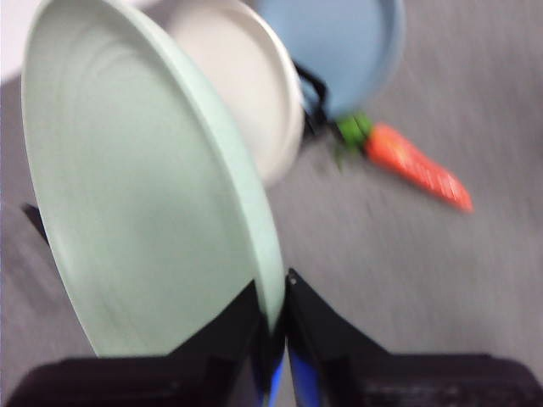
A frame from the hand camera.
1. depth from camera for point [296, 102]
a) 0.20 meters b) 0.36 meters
b)
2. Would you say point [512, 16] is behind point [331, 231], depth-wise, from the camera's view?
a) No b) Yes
b)
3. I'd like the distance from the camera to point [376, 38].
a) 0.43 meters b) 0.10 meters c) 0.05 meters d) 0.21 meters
a)
